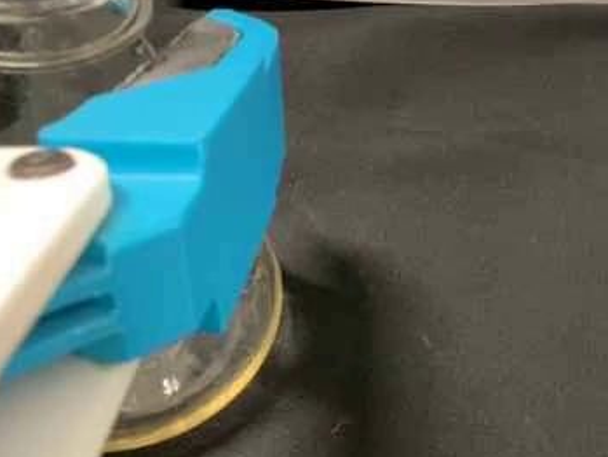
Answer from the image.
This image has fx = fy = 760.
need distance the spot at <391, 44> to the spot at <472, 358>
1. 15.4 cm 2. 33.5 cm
1. 15.4 cm
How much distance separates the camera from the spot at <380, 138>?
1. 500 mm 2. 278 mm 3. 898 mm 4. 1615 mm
2. 278 mm
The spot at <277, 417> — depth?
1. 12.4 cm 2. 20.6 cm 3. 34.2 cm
2. 20.6 cm
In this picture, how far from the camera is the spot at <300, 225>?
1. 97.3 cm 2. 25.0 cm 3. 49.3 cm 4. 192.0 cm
2. 25.0 cm
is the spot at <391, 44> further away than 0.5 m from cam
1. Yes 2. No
2. No
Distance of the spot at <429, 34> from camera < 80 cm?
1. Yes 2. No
1. Yes
